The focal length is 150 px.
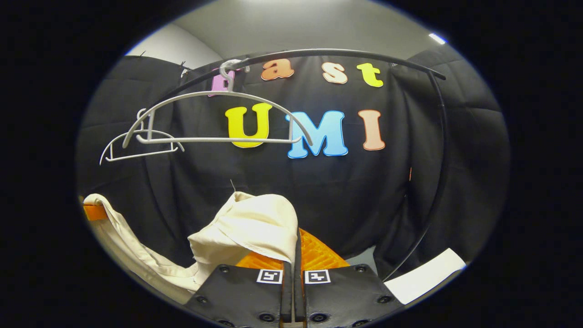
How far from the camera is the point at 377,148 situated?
2.910 ft

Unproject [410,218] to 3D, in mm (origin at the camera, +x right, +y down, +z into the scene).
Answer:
(871, 430, 743)

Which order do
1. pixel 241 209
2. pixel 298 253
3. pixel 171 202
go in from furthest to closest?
pixel 171 202, pixel 241 209, pixel 298 253

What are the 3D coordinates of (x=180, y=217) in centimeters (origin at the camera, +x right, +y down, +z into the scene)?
(-86.7, 43.4, 81.4)

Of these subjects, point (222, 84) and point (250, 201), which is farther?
point (222, 84)

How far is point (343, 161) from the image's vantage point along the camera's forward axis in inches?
35.42

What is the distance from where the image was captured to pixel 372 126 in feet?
2.84

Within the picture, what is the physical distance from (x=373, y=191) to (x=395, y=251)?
2.182 ft

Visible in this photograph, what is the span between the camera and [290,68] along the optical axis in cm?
83.1

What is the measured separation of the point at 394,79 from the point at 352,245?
1698 millimetres

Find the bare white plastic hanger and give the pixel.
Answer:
[218, 120]

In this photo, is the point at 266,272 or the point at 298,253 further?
the point at 298,253

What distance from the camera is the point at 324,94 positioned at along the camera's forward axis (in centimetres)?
84.8

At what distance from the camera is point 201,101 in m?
0.83

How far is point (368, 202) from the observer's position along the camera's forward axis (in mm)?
962

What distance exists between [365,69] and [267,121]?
0.96 m

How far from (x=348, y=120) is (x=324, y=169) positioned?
15.96 inches

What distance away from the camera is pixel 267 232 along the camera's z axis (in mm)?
105
